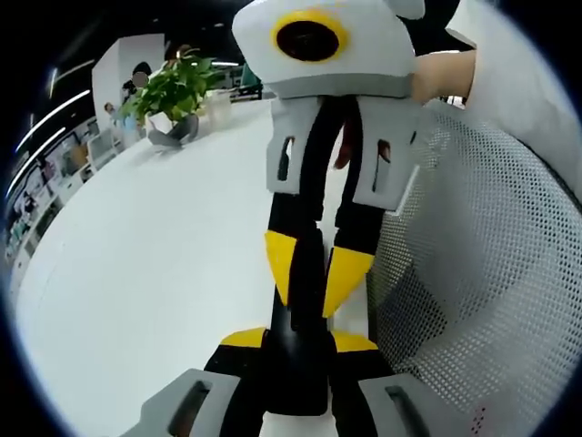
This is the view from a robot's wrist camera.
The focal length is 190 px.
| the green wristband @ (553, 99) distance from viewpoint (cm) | Not in this picture |
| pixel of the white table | (136, 273) |
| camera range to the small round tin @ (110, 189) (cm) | Not in the image |
